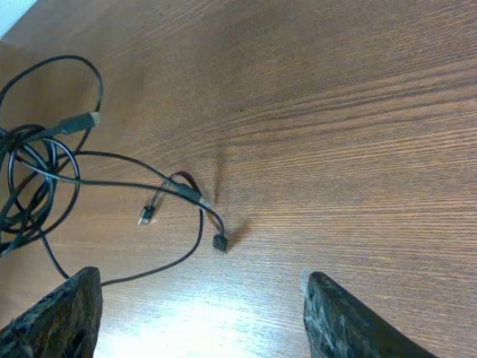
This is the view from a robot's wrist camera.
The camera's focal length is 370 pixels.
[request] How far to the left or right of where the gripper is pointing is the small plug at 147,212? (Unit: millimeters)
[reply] 79 to the left
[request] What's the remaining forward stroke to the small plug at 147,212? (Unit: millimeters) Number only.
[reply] 332
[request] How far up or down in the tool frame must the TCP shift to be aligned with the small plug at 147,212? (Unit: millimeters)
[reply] 199 down
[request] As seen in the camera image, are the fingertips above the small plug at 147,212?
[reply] no
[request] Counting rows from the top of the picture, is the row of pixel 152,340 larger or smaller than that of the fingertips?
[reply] larger
